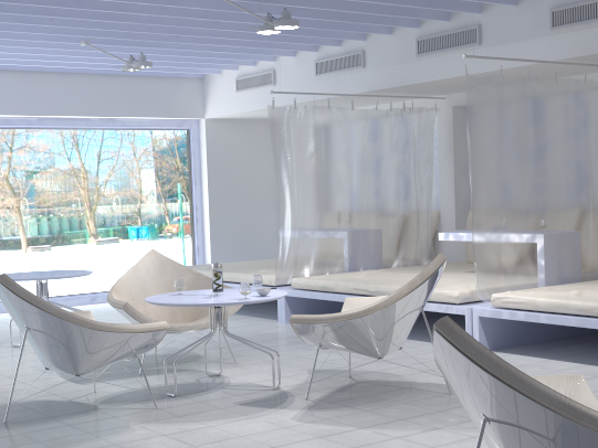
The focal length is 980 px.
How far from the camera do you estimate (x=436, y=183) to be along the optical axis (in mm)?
9936

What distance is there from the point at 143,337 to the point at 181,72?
602 cm

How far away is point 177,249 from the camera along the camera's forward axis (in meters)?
13.0

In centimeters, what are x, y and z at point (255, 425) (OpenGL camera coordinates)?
(-21, -97, -468)

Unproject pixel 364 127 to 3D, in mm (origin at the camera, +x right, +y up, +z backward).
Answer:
(590, 875, -8946)

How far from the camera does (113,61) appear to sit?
31.8 feet

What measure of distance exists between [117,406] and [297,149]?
12.4 ft

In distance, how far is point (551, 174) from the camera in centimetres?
703

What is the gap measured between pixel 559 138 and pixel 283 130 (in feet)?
7.78

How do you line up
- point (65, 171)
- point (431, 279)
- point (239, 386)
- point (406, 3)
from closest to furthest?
1. point (431, 279)
2. point (239, 386)
3. point (406, 3)
4. point (65, 171)

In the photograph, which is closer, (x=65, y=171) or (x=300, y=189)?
(x=300, y=189)

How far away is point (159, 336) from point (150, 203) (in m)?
7.82

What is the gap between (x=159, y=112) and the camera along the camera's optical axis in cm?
1082

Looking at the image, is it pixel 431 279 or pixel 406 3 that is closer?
pixel 431 279

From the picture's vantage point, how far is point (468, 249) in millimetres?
9144

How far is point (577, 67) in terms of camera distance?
7.72 meters

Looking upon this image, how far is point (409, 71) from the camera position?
8.44 meters

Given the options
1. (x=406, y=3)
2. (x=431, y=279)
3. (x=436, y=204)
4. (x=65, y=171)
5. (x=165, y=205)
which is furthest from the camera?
(x=165, y=205)

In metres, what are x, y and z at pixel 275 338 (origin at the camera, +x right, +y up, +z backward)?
(-0.18, -0.88, -7.52)

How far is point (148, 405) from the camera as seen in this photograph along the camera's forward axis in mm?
5207

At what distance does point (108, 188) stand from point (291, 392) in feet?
24.5

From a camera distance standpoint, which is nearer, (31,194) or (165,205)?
(31,194)

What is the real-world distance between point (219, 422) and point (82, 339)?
2.62ft
